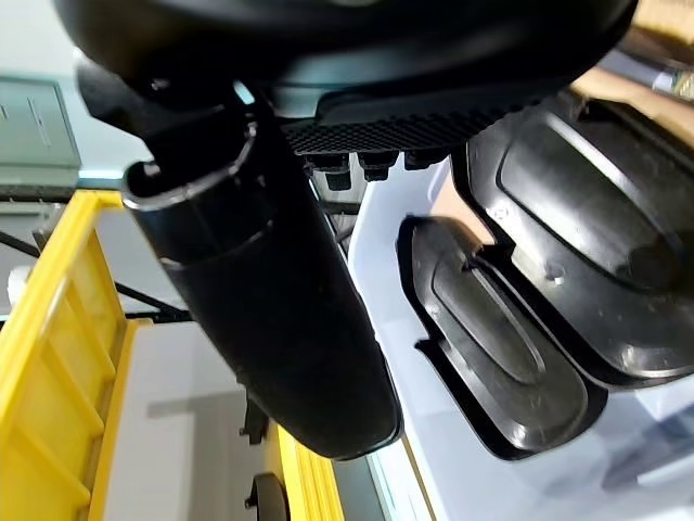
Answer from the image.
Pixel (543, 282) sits 281 millimetres from the camera.
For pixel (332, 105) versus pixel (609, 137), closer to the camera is pixel (332, 105).
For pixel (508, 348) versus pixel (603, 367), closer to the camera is pixel (603, 367).
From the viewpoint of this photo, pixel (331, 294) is 67 millimetres away.
